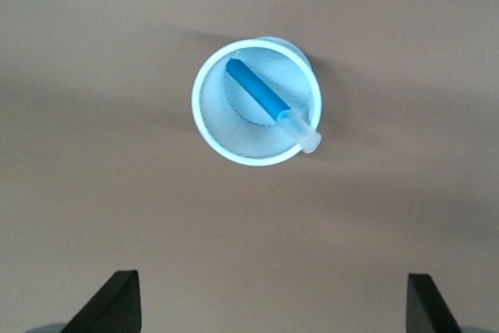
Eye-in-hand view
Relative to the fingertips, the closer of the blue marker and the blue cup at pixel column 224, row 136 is the blue cup.
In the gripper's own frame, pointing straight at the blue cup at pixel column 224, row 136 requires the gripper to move up.
